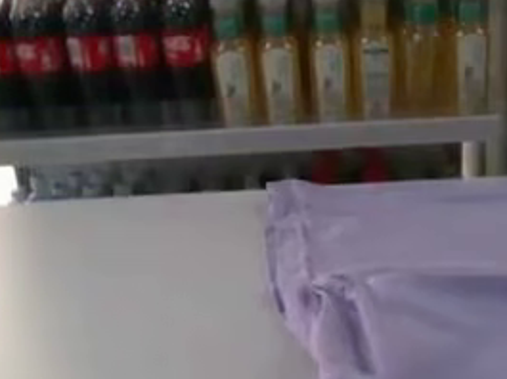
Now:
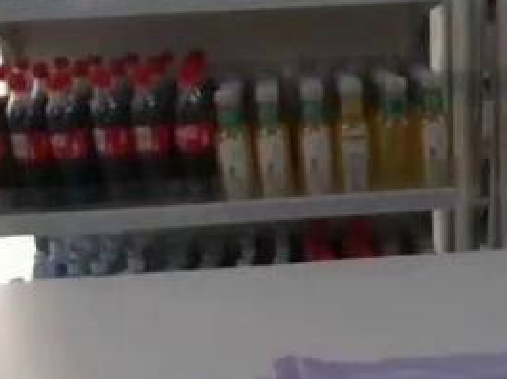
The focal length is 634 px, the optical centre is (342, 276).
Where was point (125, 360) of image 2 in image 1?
[44, 316]
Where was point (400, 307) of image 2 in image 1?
[447, 245]
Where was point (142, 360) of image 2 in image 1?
[69, 317]
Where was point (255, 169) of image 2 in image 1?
[258, 90]
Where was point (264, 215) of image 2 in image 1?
[270, 145]
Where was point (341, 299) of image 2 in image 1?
[363, 234]
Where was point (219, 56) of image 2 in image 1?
out of view
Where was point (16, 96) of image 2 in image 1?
out of view
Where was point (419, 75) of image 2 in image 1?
out of view
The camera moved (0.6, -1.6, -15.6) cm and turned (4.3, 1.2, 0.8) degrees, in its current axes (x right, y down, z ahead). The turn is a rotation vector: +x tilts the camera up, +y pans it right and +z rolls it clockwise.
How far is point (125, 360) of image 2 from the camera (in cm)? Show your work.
In image 1: (44, 316)
Lens distortion: small
With the camera's turn undone = (44, 316) rotated by (-4.3, -1.2, -0.8) degrees = (26, 369)
Parallax in x = 26 - 125 = -99 px
Pixels from centre = 26 - 342 = -316 px
Depth = (focal length · move right - pixels from centre · move ahead) / parallax = (634 · 0.6 - (-316) · (-15.6)) / (-99) = (380.4 - 4929.6) / (-99) = -4549.2 / (-99) = 46.0 cm
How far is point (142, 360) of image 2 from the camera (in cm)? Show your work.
In image 1: (69, 317)
Lens distortion: small
With the camera's turn undone = (69, 317) rotated by (-4.3, -1.2, -0.8) degrees = (52, 370)
Parallax in x = 52 - 142 = -90 px
Pixels from centre = 52 - 342 = -290 px
Depth = (focal length · move right - pixels from centre · move ahead) / parallax = (634 · 0.6 - (-290) · (-15.6)) / (-90) = (380.4 - 4524) / (-90) = -4143.6 / (-90) = 46.0 cm
